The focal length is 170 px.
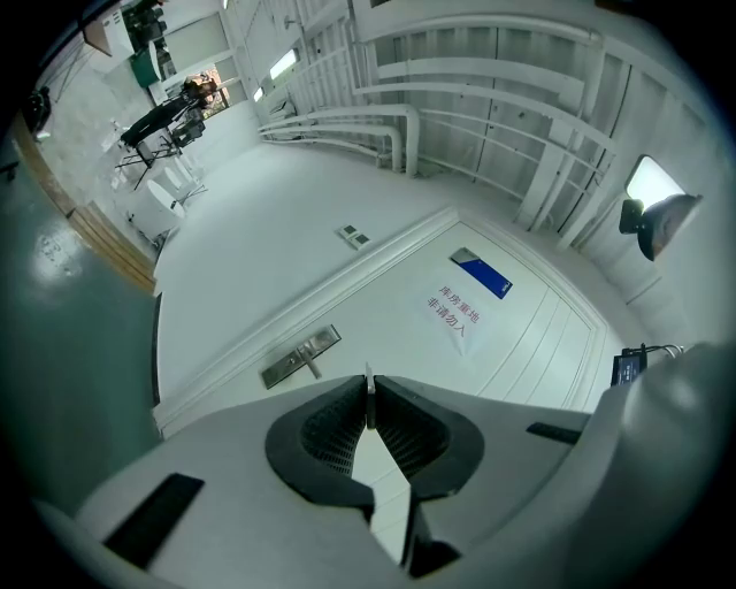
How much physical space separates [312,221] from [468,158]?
4.101 ft

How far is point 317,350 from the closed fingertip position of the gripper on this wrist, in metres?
0.540

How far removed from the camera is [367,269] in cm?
74.3

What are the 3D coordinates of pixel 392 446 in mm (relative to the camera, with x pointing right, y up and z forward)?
(15, -93, 83)

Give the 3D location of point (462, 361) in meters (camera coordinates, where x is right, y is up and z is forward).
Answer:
(0.321, -0.232, 0.517)

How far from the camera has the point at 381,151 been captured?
1.276 meters

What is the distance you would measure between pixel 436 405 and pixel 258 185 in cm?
234.9

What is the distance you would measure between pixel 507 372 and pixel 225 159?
6054 mm

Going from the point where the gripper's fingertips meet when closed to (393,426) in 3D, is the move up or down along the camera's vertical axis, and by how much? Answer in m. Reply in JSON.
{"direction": "down", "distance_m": 0.021}

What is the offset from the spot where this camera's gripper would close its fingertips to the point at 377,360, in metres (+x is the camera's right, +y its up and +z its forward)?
(0.029, -0.176, 0.450)

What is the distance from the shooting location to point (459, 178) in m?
1.158

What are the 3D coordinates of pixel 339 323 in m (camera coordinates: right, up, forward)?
(-0.102, -0.119, 0.647)

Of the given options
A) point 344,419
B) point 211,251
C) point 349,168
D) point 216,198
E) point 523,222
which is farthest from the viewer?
point 216,198

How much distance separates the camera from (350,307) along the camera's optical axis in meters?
0.678

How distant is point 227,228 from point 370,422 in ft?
5.700

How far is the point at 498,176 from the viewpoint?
932 millimetres

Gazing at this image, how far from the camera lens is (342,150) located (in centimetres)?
183.1

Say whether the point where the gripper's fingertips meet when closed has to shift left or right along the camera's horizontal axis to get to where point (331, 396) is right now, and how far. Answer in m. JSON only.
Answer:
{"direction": "left", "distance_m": 0.025}

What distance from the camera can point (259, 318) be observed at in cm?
68.9

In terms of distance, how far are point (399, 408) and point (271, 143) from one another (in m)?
5.278

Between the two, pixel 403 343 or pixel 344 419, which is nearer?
pixel 344 419

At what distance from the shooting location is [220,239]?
1117 mm

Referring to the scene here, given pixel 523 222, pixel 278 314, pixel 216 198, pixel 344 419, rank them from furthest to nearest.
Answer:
pixel 216 198 > pixel 523 222 > pixel 278 314 > pixel 344 419

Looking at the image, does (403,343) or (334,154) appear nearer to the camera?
(403,343)

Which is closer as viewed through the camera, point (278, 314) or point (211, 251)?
point (278, 314)

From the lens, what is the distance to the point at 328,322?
0.655 metres

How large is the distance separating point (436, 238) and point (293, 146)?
338.7 centimetres
